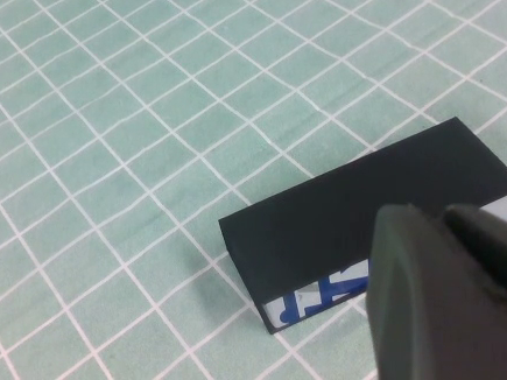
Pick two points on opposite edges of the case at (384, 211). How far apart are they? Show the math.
Real span ≈ 16.5 cm
Opposite edges: (243, 278), (497, 159)
Apparent span = √((497 - 243)² + (278 - 159)²) = 280 px
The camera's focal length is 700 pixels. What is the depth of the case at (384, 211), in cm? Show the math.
Depth = focal length × real span / apparent span = 700 × 16.5 / 280 = 41.2 cm
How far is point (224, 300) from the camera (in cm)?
43.1
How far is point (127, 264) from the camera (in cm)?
46.5
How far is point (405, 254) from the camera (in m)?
0.094
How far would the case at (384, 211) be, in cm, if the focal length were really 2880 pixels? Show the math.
Depth = focal length × real span / apparent span = 2880 × 16.5 / 280 = 169.7 cm
